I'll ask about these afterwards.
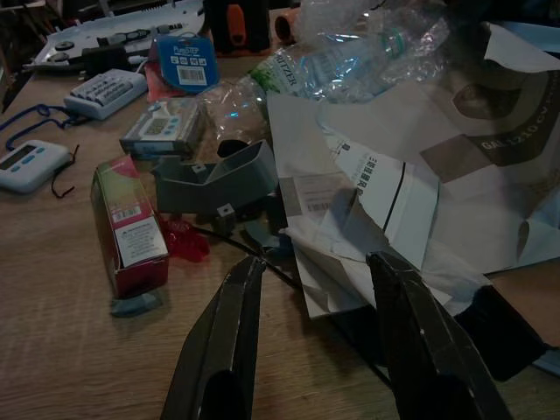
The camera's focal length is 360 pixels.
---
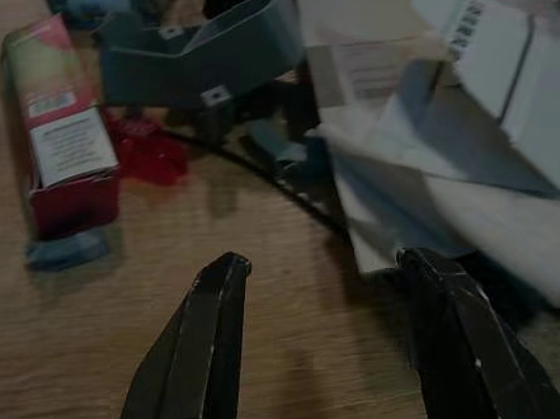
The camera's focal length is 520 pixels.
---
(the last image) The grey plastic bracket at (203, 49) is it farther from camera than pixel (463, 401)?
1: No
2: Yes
2
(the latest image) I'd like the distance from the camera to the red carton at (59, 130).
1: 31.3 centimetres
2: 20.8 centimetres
2
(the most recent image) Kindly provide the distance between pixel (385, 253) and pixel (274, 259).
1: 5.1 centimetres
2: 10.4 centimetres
1
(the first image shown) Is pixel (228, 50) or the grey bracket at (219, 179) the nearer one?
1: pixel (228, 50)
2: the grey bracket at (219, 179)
2
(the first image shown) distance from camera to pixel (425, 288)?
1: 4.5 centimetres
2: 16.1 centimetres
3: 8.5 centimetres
3
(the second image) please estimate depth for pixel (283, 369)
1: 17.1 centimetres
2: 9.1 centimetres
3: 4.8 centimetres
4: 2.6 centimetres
1
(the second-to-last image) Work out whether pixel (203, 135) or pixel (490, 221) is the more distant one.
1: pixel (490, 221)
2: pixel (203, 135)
2
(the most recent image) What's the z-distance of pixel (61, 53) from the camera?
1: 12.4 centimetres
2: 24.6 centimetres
2
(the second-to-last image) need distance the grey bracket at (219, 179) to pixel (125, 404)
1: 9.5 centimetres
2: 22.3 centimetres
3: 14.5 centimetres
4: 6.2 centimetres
3
